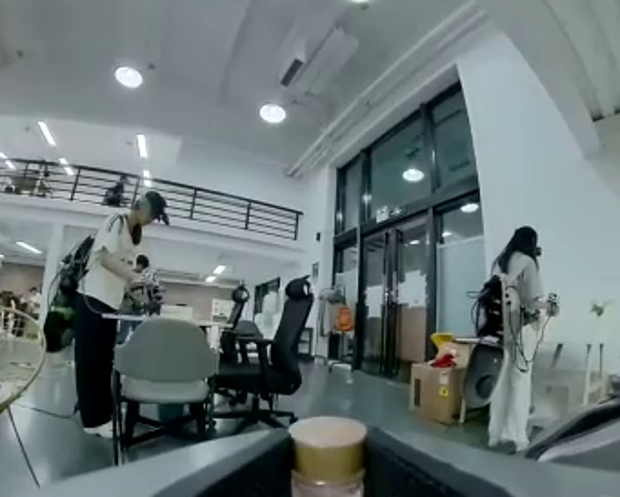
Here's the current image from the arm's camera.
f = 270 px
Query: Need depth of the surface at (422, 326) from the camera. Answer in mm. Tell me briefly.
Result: Measured from the camera, the surface at (422, 326) is 3606 millimetres away.
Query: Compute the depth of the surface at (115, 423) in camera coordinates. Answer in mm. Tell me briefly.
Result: In camera coordinates, the surface at (115, 423) has a depth of 955 millimetres.
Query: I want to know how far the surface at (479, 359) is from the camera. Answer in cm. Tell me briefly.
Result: The distance from the camera to the surface at (479, 359) is 158.6 centimetres.
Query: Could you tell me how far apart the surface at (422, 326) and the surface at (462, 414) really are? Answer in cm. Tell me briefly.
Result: Going straight from the surface at (422, 326) to the surface at (462, 414) covers 176.6 centimetres.
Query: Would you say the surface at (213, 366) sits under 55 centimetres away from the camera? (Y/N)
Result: N
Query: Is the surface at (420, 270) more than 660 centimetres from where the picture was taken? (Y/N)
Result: N
